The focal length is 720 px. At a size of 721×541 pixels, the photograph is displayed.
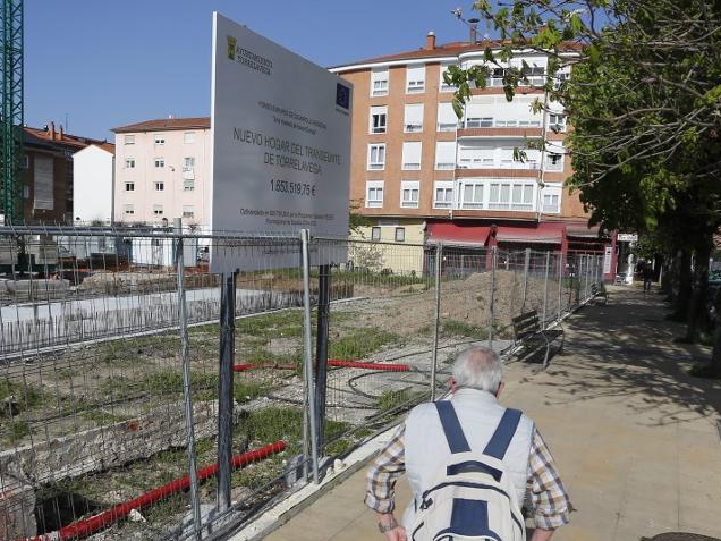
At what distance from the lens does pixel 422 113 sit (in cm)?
4774

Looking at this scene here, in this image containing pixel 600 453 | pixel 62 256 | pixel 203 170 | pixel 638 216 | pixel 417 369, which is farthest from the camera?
pixel 203 170

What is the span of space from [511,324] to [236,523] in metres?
7.88

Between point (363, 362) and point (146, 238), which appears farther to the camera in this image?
point (363, 362)

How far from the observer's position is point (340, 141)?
6.58m

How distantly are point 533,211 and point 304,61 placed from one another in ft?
137

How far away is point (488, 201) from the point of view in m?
46.6

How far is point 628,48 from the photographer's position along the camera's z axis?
21.2 ft

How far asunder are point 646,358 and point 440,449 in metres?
12.9

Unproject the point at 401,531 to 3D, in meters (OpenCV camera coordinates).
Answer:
(0.16, 1.03, 2.78)

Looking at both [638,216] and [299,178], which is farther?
[638,216]

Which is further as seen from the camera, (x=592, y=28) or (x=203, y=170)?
(x=203, y=170)

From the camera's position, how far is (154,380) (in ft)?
24.1

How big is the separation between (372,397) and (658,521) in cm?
447

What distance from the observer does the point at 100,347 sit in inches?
231

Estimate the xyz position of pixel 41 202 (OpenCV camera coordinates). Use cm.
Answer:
(-2793, -586, 6292)

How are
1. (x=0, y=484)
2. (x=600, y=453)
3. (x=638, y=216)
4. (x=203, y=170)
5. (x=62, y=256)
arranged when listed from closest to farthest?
(x=62, y=256) < (x=0, y=484) < (x=600, y=453) < (x=638, y=216) < (x=203, y=170)

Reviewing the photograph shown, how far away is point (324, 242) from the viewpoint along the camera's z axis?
6.12 metres

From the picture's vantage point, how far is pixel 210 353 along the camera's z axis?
12.5m

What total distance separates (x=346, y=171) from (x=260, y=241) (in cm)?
184

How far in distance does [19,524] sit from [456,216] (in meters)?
43.5

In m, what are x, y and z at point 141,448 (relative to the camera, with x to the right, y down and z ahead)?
(-2.06, 1.68, 6.61)

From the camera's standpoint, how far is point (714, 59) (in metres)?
6.87
